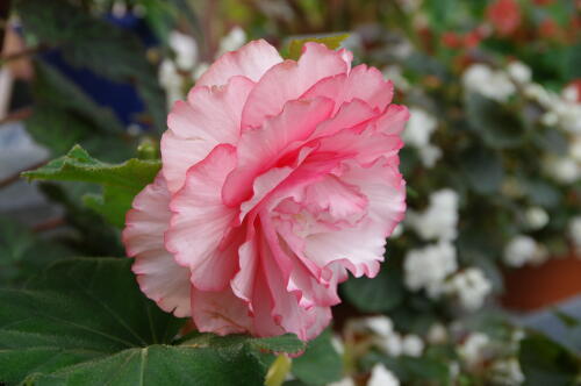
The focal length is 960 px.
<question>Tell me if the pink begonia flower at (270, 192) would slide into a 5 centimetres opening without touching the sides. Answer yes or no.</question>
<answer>no</answer>
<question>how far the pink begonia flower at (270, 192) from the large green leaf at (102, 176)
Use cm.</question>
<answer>6.0 centimetres</answer>
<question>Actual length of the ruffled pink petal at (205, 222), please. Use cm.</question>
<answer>4.8 centimetres</answer>
